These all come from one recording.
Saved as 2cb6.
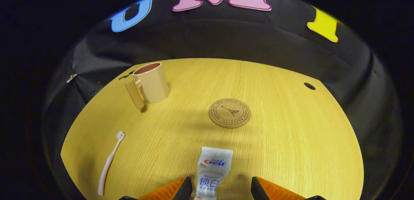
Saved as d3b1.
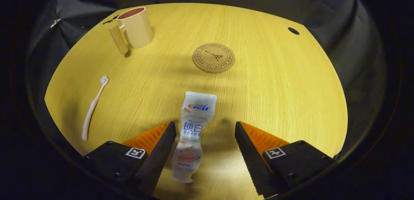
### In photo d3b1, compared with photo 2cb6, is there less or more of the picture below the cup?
more

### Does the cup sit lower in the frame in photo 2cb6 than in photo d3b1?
yes

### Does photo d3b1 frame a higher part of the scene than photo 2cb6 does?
no

